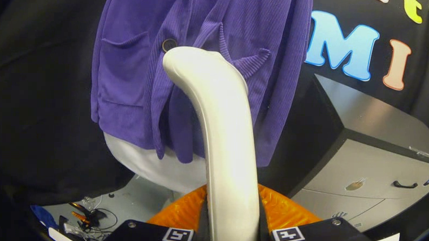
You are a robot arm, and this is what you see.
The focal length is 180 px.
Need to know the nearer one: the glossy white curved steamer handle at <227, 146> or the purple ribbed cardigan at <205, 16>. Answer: The glossy white curved steamer handle
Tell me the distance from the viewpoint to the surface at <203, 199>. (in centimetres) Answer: 11.1 centimetres
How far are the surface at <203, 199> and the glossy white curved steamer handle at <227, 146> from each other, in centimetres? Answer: 4.7 centimetres
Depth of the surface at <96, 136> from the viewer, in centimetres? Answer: 79.2 centimetres
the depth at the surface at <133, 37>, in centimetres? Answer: 24.2 centimetres
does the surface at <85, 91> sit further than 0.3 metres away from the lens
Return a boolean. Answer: True
